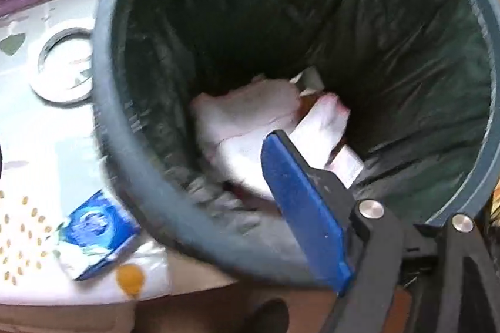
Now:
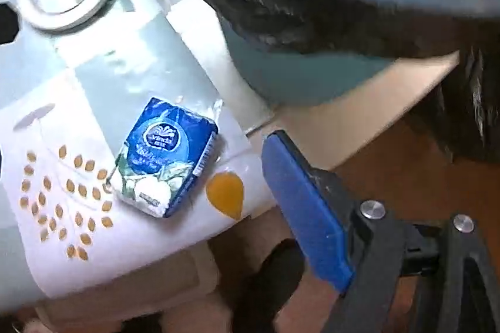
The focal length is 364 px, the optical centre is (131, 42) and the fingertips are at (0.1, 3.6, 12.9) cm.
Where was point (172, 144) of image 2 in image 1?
[101, 231]
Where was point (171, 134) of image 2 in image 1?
[103, 224]
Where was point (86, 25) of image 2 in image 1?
[75, 105]
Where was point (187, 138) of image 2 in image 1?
[112, 231]
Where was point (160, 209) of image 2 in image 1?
[74, 274]
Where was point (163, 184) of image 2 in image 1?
[84, 256]
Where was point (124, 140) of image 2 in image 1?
[68, 213]
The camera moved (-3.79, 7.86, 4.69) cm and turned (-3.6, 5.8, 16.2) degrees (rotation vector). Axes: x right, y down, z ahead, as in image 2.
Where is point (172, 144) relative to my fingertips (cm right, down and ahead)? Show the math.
In image 1: (101, 231)
Lens distortion: too large to triangulate
Depth ≈ 23.7 cm
Right of the camera ≈ 2.8 cm
Down from the camera ≈ 6.9 cm
From the fingertips = (right, down, depth) - fingertips = (2.8, 6.9, 23.7) - (0.1, 3.6, 12.9) = (2.7, 3.3, 10.8) cm
Between the fingers? no
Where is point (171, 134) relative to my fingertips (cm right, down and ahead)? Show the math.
In image 1: (103, 224)
Lens distortion: too large to triangulate
Depth ≈ 24.1 cm
Right of the camera ≈ 2.8 cm
Down from the camera ≈ 6.3 cm
From the fingertips = (right, down, depth) - fingertips = (2.8, 6.3, 24.1) - (0.1, 3.6, 12.9) = (2.7, 2.7, 11.2) cm
Between the fingers? no
